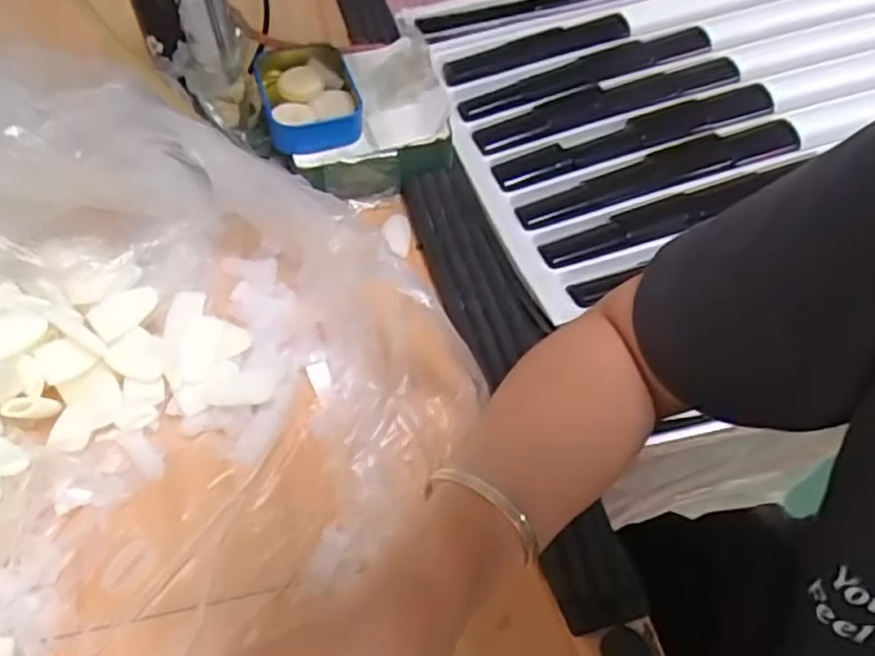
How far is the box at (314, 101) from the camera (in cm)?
46.1
